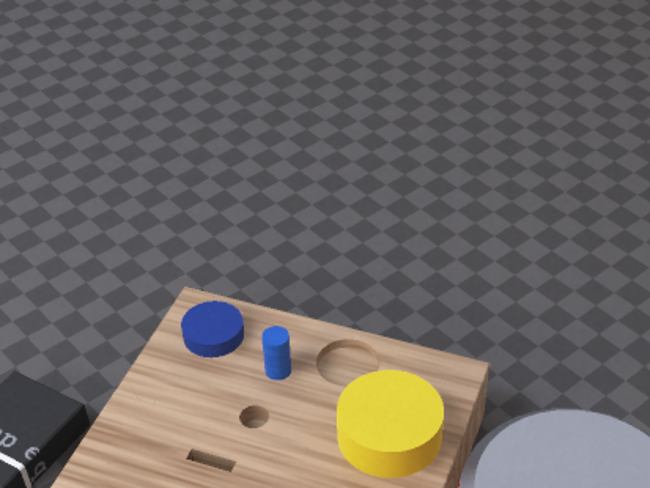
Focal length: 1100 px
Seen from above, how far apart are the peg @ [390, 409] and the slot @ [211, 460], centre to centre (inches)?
2.7
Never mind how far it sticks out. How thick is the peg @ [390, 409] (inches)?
1.6
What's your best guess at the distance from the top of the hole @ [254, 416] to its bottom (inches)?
0.3
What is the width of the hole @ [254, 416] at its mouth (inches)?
0.5
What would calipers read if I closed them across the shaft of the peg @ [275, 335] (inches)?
0.4
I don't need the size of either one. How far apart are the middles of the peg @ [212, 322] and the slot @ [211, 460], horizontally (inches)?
2.6
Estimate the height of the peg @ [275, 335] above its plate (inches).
0.8
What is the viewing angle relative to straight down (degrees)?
49
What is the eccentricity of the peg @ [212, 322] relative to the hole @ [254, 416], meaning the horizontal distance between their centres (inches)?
1.9
